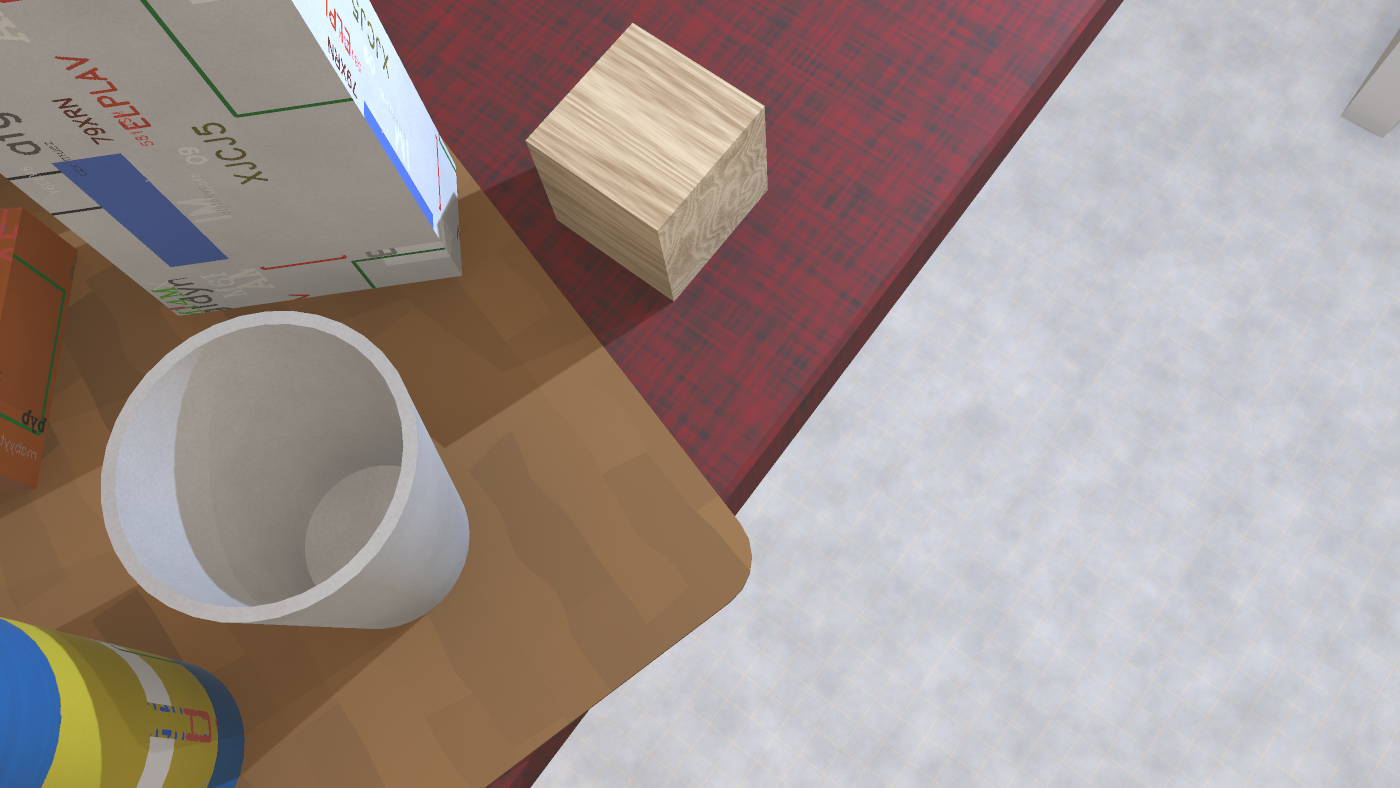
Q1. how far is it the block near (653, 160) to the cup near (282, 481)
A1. 123 millimeters

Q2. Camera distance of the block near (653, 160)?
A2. 298 millimeters

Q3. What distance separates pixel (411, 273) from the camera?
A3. 333 millimeters

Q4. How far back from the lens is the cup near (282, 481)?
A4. 298 millimeters

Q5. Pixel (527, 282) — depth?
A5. 336 millimeters

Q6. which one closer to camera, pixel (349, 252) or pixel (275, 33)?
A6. pixel (275, 33)

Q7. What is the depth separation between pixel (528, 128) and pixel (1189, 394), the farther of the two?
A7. 872 millimeters

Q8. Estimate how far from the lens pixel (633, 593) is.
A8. 305 millimeters

